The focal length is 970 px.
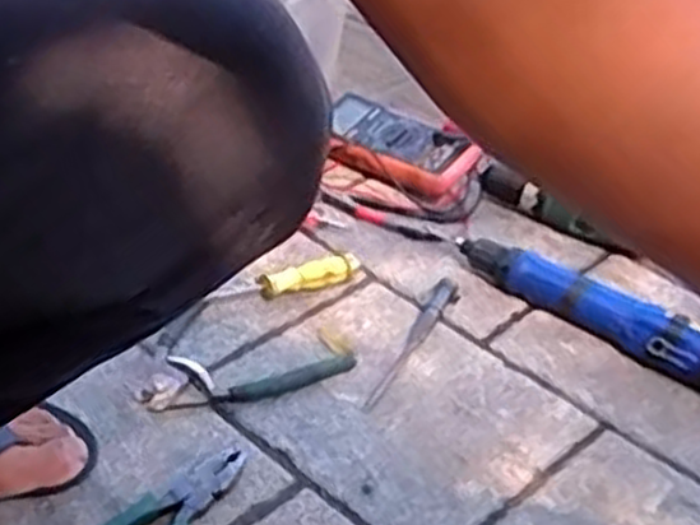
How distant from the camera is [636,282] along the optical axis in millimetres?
1050

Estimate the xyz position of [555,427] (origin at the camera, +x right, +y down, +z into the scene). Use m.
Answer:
(0.165, 0.138, 0.839)

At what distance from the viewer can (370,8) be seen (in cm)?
32.6

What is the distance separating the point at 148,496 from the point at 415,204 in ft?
1.629

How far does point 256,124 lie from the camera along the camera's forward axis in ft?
1.292

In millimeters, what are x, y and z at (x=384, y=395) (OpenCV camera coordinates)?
(26, 113, 831)

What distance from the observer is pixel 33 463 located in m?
0.656

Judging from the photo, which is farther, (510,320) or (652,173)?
(510,320)

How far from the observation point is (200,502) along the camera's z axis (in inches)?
26.87

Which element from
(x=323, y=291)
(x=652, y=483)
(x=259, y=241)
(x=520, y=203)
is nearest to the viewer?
(x=259, y=241)

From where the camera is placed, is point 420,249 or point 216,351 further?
point 420,249

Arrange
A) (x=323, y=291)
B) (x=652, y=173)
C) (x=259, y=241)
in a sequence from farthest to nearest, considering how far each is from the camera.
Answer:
(x=323, y=291)
(x=259, y=241)
(x=652, y=173)

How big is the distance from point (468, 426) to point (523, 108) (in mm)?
547

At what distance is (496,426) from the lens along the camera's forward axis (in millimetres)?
828

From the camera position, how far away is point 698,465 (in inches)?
32.51

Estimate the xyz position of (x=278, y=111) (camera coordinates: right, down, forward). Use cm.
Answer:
(-3.1, -6.1, 40.0)

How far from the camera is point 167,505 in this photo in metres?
0.675

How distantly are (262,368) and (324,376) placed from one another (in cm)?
5.4

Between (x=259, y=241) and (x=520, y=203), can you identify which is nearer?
(x=259, y=241)

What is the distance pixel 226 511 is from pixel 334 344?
219 millimetres

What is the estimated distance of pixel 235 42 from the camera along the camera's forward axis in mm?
394

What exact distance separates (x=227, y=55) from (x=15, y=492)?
397 millimetres

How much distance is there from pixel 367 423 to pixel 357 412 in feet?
0.045
